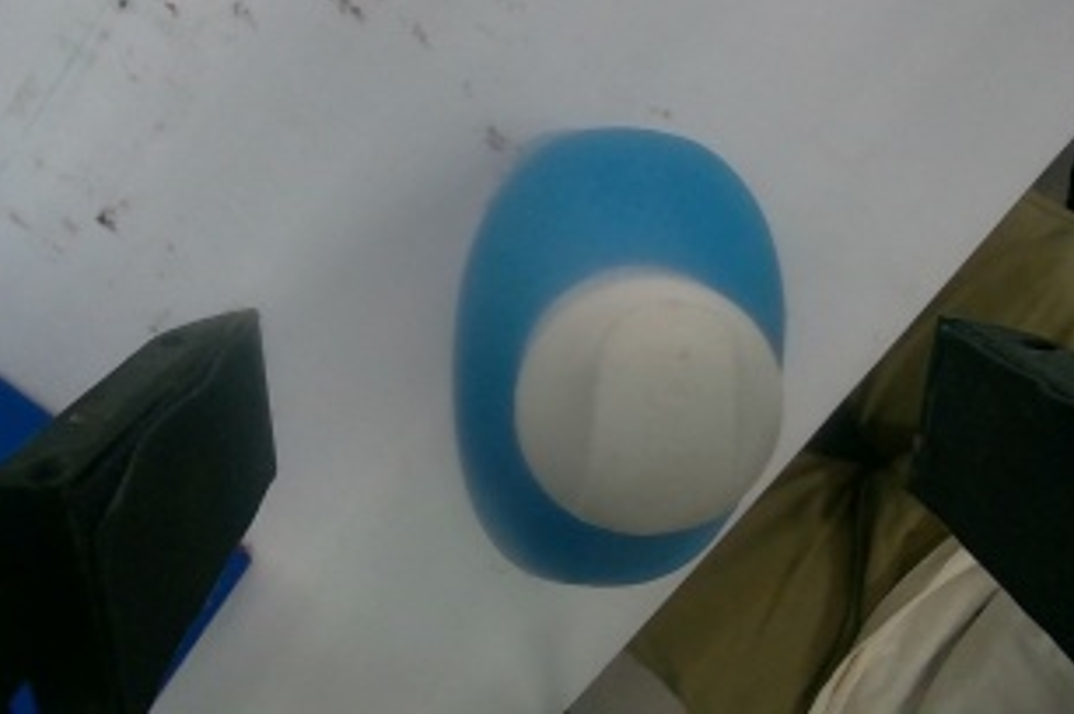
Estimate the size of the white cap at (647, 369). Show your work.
Physical size ≈ 3.2 cm
Opposite edges: (647, 271), (647, 533)
Size in the image = 533 − 271 = 262 px
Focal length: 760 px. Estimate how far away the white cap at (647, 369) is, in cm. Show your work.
Distance = focal length × physical size / size in the image = 760 × 3.2 / 262 = 9.3 cm
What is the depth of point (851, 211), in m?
0.275
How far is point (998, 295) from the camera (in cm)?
39.5
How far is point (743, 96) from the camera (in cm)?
26.7
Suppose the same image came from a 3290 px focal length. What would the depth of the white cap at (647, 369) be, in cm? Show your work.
Distance = focal length × physical size / size in the image = 3290 × 3.2 / 262 = 40.2 cm
